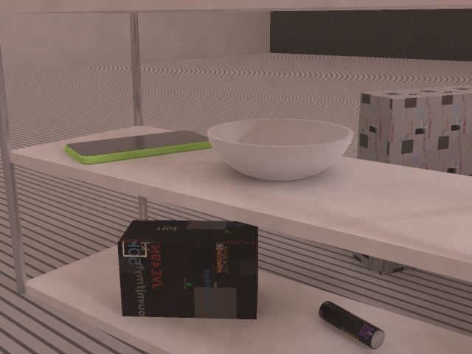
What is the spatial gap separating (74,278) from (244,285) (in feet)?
0.695

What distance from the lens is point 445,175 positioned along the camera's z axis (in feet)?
1.601

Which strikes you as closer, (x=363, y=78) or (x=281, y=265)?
(x=281, y=265)

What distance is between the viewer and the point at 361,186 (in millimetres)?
458

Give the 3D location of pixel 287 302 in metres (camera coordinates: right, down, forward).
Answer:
(0.053, 0.126, 0.582)

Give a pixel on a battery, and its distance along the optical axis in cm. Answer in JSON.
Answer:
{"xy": [352, 324], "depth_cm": 51.0}

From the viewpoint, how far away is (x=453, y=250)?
13.12 inches

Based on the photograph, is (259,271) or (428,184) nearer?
(428,184)

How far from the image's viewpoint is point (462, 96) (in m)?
0.648

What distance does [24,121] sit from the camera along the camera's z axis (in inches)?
66.07

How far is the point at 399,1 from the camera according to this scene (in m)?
0.309

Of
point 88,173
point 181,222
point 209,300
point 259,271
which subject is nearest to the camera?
point 88,173

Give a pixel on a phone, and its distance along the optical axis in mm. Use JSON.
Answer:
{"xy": [136, 147], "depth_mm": 566}

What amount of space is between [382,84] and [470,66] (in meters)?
1.134

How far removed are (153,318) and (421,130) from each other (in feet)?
1.149

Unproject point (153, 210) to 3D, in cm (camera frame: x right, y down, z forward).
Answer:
(-12.9, 5.2, 89.5)

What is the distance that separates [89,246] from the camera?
2.478 ft

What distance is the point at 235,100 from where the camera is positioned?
2063 mm

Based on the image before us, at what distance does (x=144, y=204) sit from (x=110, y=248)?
7.2 cm
